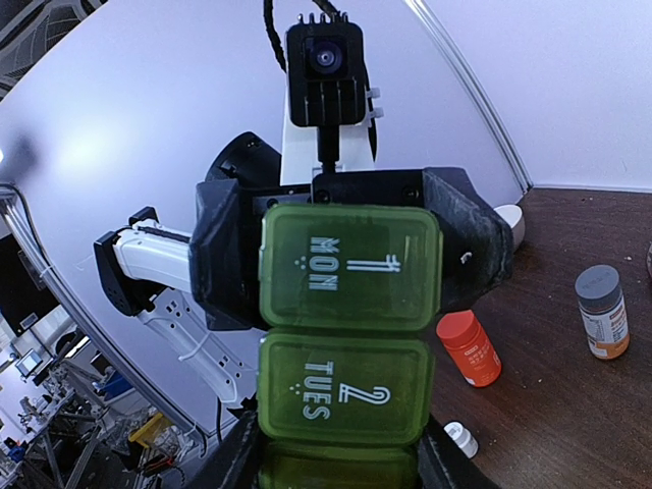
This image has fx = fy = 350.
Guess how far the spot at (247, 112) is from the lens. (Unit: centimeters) about 63 cm
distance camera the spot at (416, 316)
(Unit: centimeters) about 7 cm
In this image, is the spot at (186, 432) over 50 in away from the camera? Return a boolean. false
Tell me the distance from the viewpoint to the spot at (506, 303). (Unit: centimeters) about 51 cm
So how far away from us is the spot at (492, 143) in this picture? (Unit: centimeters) about 77 cm
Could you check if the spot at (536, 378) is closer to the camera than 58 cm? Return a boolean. true
